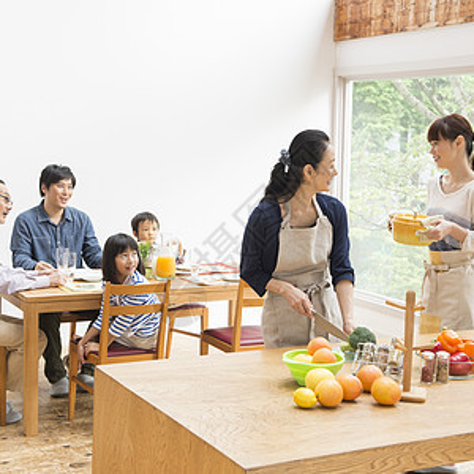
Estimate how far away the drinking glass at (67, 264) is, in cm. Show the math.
Endpoints: (66, 247), (66, 281)
Actual size ≈ 18.7 cm
Apparent size = 281 - 247 = 34 px
Focal length ≈ 820 px
Distance = focal length * actual size / apparent size = 820 * 18.7 / 34 = 451.0 cm
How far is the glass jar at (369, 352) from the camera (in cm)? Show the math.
Endpoints: (368, 342), (367, 364)
Actual size ≈ 6.8 cm
Apparent size = sqrt((368 - 367)^2 + (364 - 342)^2) = 22 px
Distance = focal length * actual size / apparent size = 820 * 6.8 / 22 = 253.5 cm
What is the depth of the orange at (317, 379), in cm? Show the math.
Endpoints: (305, 386), (329, 370)
Actual size ≈ 8.3 cm
Apparent size = sqrt((329 - 305)^2 + (386 - 370)^2) = 29 px
Distance = focal length * actual size / apparent size = 820 * 8.3 / 29 = 234.7 cm
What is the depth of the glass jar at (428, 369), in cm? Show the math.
Endpoints: (427, 351), (428, 384)
Actual size ≈ 10.1 cm
Apparent size = sqrt((428 - 427)^2 + (384 - 351)^2) = 33 px
Distance = focal length * actual size / apparent size = 820 * 10.1 / 33 = 251.0 cm
